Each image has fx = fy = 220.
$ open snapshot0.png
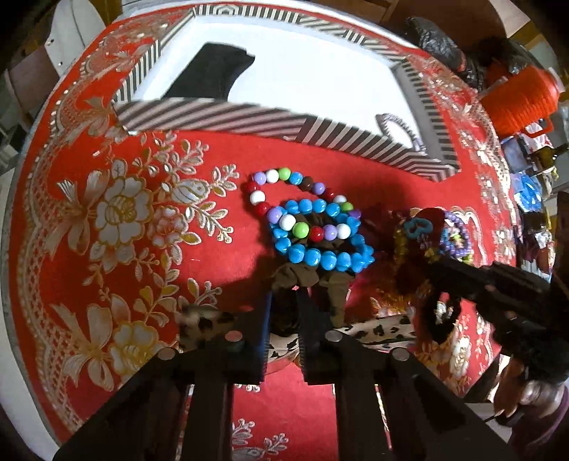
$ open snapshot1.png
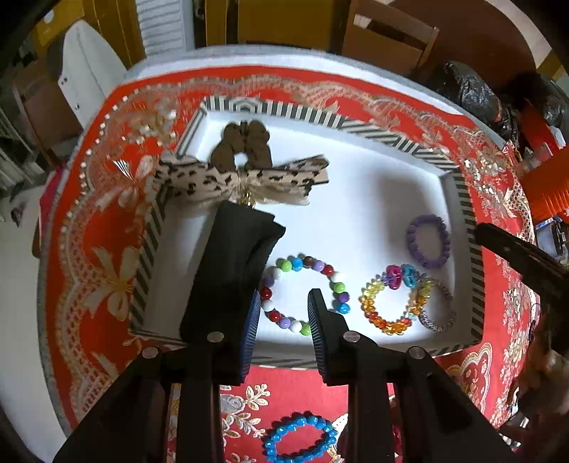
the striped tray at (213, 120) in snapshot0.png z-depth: 136 mm.
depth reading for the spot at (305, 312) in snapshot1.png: 168 mm.
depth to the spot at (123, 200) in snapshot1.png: 173 mm.
